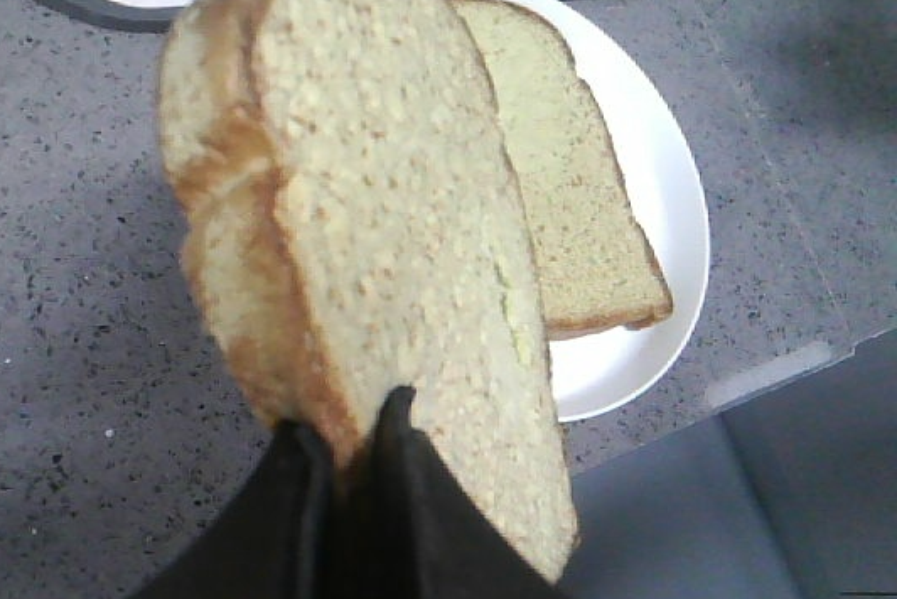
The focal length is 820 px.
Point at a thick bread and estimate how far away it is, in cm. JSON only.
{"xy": [602, 282], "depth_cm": 30.0}
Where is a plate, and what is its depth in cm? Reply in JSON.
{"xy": [606, 368], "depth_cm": 31.6}
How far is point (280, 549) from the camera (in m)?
0.084
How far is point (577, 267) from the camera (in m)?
0.295
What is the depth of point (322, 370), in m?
0.114
